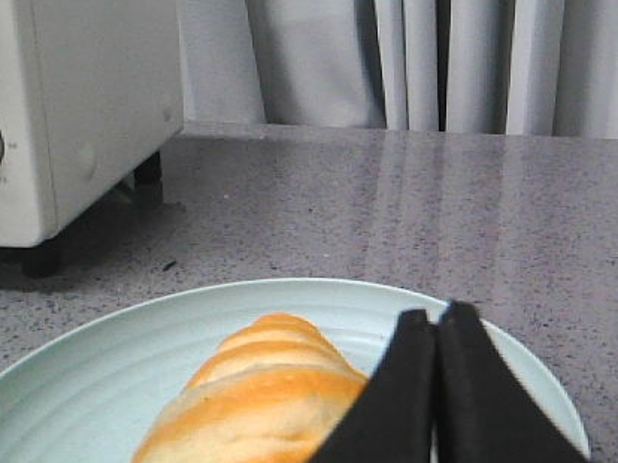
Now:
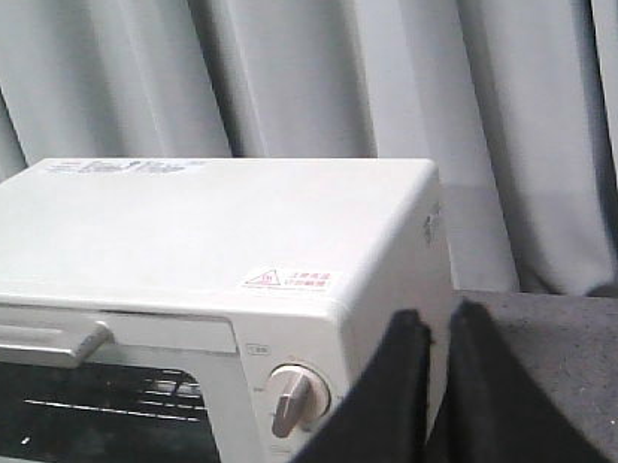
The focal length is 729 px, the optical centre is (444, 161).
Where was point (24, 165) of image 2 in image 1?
out of view
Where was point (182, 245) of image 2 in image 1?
out of view
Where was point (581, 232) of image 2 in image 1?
[336, 64]
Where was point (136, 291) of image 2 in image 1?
out of view
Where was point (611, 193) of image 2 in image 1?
[369, 20]
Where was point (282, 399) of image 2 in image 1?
out of view
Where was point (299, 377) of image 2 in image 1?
out of view
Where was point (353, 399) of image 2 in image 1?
on the gripper
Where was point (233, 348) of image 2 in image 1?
out of view
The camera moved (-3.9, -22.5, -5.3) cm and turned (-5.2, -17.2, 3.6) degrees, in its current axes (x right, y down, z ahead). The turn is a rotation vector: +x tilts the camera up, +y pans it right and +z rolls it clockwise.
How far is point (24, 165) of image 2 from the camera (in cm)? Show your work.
Match in image 1: out of view, so can't triangulate
Estimated depth ~ 85.2 cm
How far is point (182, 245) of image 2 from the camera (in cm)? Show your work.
Match in image 1: out of view, so can't triangulate
Estimated depth ~ 46.1 cm
